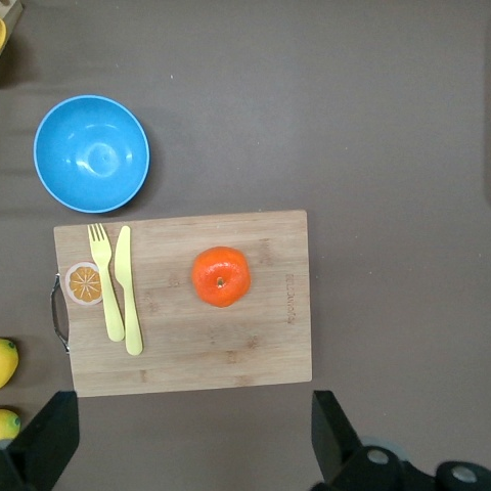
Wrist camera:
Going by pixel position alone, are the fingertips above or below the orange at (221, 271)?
Below.
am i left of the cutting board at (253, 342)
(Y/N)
Y.
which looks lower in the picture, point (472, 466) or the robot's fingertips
Point (472, 466).
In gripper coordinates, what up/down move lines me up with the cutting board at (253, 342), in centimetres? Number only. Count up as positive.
-9.6
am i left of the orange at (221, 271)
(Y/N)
Y.
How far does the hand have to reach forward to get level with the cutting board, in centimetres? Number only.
36.8
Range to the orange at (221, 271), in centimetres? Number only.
46.8
